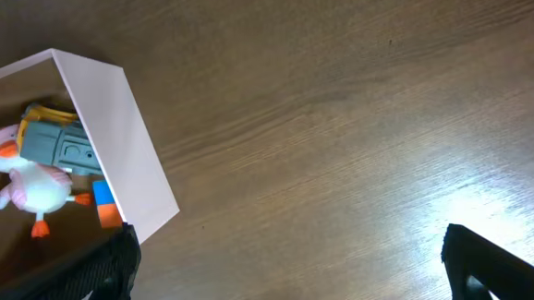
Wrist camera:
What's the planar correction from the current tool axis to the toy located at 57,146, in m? It's 0.218 m left and 0.059 m down in the gripper's frame.
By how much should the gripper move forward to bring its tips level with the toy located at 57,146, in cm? Roughly 18.1 cm ahead of the tips.
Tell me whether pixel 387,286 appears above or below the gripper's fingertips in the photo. Pixel 387,286 appears below the gripper's fingertips in the photo.
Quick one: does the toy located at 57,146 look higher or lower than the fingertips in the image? The toy located at 57,146 is higher in the image.
